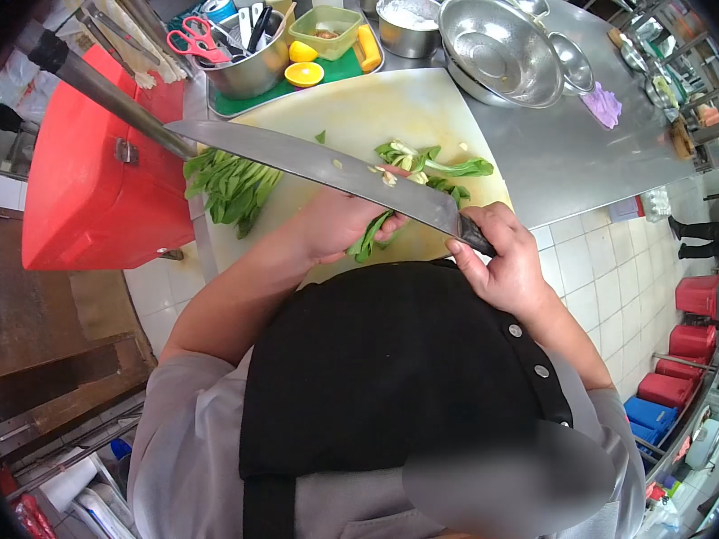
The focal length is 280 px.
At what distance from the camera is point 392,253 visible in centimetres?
38.9

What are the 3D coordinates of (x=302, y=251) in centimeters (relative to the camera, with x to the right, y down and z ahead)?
(-5.3, -1.7, 25.5)

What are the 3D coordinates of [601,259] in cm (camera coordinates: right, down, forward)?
(152.6, -7.7, 124.4)

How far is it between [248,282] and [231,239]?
16.6 cm

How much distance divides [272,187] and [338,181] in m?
0.215

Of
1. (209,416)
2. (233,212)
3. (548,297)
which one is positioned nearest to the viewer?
(209,416)

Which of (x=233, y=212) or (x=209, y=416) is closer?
(x=209, y=416)

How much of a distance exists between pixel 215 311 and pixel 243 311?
32 mm

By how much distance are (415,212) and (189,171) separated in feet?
1.269

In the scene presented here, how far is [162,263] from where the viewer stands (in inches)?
46.06

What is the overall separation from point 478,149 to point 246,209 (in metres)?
0.381

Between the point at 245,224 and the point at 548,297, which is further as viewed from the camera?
the point at 245,224

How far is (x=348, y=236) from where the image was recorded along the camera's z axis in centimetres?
24.4

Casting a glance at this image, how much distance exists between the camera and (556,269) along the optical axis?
4.091ft

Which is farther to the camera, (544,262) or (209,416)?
(544,262)

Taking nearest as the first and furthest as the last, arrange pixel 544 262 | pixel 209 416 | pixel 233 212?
pixel 209 416
pixel 233 212
pixel 544 262

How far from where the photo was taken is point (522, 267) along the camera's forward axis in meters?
0.239

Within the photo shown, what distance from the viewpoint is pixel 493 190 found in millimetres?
403

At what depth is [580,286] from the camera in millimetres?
1239

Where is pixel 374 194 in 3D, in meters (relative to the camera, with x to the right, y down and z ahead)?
(0.011, -0.059, 0.212)

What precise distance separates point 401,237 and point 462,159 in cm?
16.7

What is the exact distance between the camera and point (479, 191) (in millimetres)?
395

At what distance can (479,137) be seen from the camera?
40.7 centimetres
